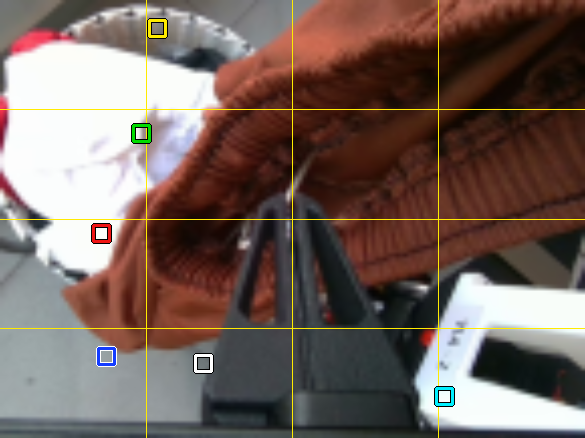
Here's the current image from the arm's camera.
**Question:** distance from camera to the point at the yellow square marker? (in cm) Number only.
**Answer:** 48.4

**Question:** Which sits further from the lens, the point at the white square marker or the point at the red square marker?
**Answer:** point at the white square marker

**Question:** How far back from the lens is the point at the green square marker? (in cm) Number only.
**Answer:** 39.2

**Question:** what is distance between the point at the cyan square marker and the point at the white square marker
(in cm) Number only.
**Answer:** 53.3

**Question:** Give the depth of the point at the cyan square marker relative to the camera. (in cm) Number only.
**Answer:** 39.8

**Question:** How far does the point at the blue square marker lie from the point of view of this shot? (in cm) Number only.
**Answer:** 75.5

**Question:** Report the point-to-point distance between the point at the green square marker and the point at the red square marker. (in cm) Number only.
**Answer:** 11.9

